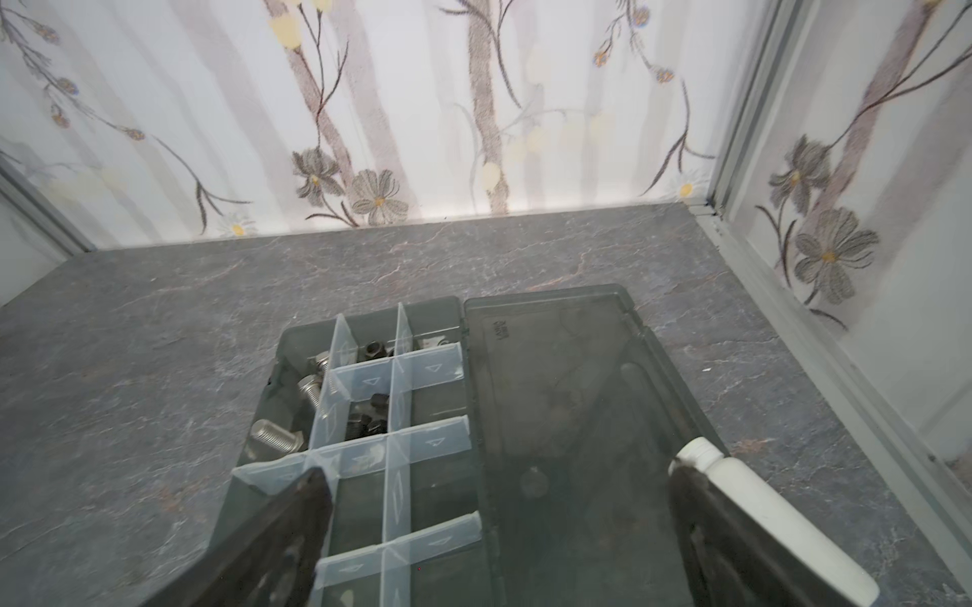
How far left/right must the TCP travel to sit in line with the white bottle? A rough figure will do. right: 0.16 m
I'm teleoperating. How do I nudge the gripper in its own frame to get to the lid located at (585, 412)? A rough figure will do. right: 0.09 m; down: 0.15 m; forward: 0.19 m
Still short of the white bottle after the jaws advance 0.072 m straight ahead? yes
